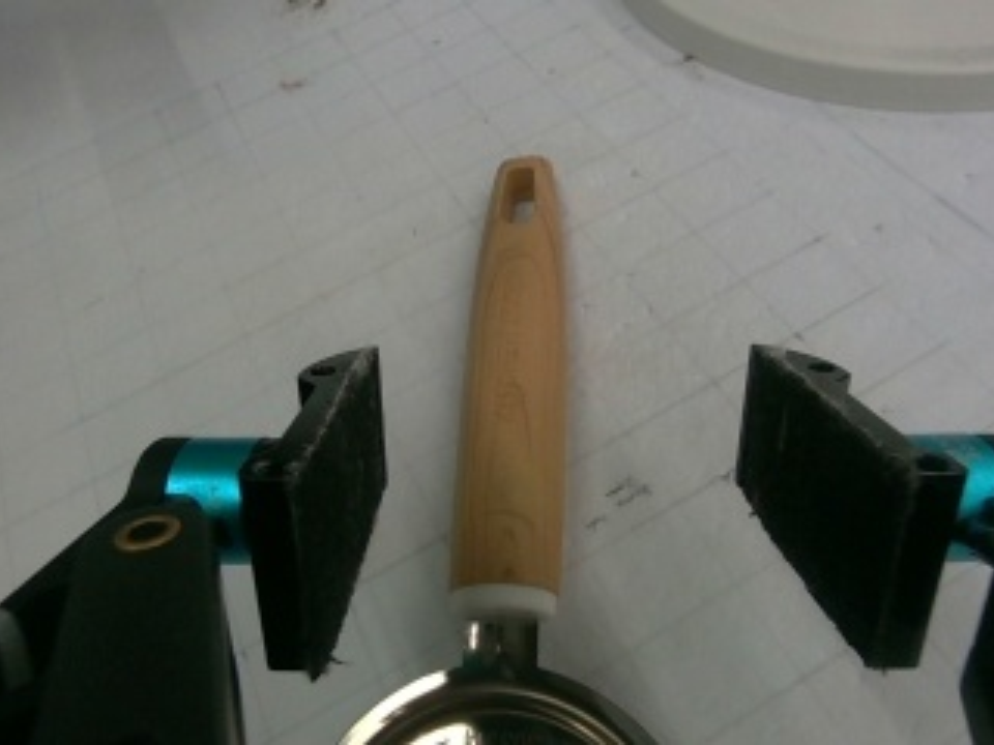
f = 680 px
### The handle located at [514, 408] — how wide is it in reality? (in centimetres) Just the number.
2.1

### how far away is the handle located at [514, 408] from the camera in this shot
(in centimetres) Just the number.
14.3

